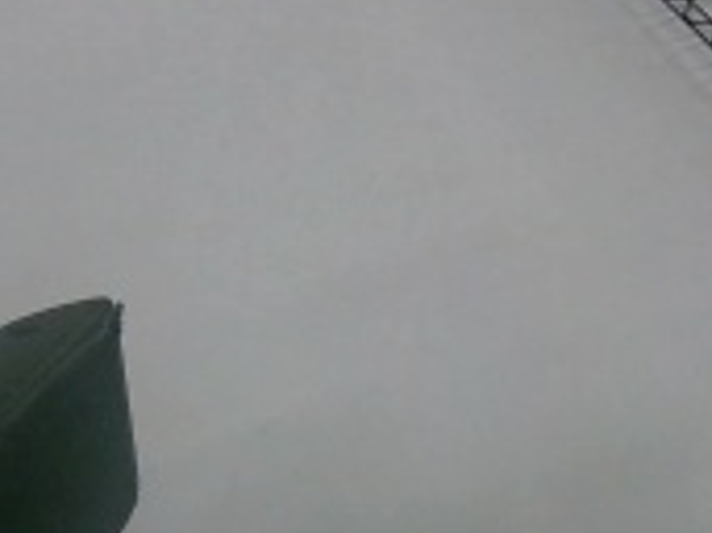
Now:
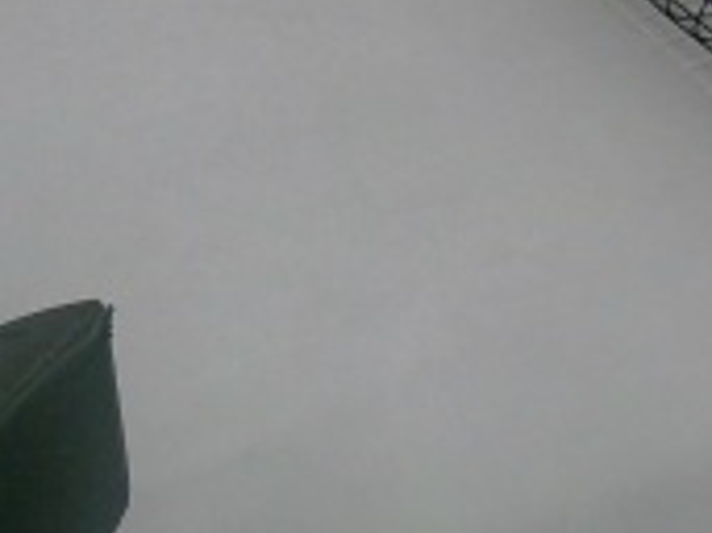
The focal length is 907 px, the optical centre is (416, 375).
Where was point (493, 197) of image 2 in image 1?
[484, 183]
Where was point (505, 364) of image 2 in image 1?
[492, 351]
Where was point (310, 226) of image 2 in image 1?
[310, 210]
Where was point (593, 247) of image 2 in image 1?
[577, 236]
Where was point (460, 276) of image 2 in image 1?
[451, 263]
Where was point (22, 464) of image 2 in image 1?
on the gripper
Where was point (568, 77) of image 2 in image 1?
[560, 57]
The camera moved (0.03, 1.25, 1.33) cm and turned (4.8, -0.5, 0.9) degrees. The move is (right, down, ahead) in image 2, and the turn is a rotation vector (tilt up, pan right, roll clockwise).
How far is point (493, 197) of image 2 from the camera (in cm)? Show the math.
In image 1: (484, 183)
Lens distortion: small
With the camera's turn undone = (484, 183) rotated by (-4.8, 0.5, -0.9) degrees = (489, 260)
Parallax in y = 260 - 197 = 63 px
Pixels from centre = 260 - 375 = -115 px
Depth = (focal length * move down - pixels from centre * move ahead) / parallax = (907 * 1.25 - (-115) * 1.33) / 63 = (1133.75 - (-152.95)) / 63 = 1286.7 / 63 = 20.4 cm
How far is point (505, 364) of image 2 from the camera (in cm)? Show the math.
In image 1: (492, 351)
Lens distortion: small
With the camera's turn undone = (492, 351) rotated by (-4.8, 0.5, -0.9) degrees = (500, 426)
Parallax in y = 426 - 364 = 62 px
Pixels from centre = 426 - 375 = 51 px
Depth = (focal length * move down - pixels from centre * move ahead) / parallax = (907 * 1.25 - 51 * 1.33) / 62 = (1133.75 - 67.83) / 62 = 1065.92 / 62 = 17.2 cm
